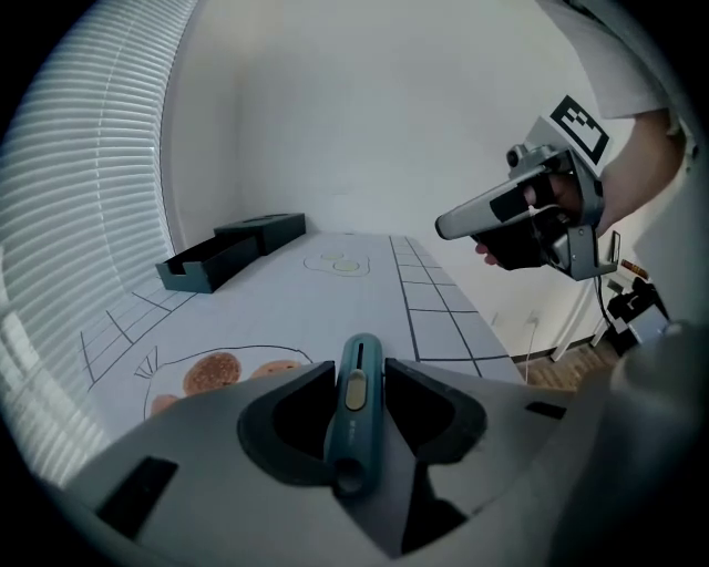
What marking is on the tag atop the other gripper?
A black and white square marker
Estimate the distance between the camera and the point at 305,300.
7.6 inches
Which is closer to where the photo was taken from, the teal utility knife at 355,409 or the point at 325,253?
the teal utility knife at 355,409
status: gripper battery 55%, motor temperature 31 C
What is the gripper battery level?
The gripper battery is at 55%.
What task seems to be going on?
Someone is using hand-held grippers to handle a small tool, perhaps to put it in a box.
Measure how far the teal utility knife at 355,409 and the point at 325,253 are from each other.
12.1 inches
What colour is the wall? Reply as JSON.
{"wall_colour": "white"}
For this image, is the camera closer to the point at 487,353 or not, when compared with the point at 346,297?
yes
